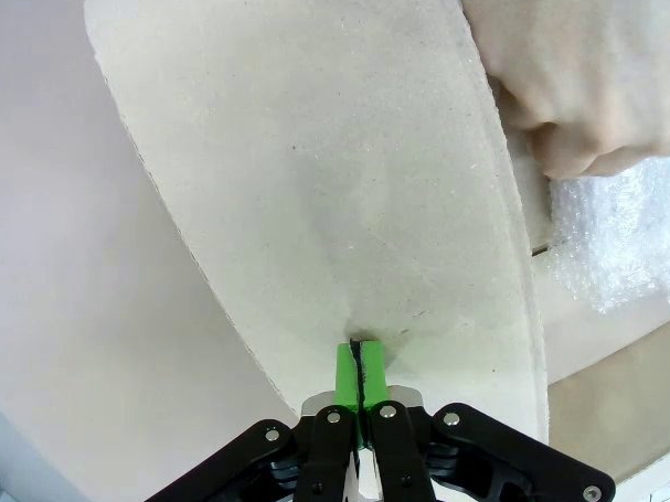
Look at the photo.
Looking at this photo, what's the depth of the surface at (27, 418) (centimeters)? 29.6
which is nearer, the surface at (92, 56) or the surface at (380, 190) surface at (380, 190)
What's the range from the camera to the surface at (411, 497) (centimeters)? 7.0
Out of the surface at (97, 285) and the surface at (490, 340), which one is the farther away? surface at (97, 285)
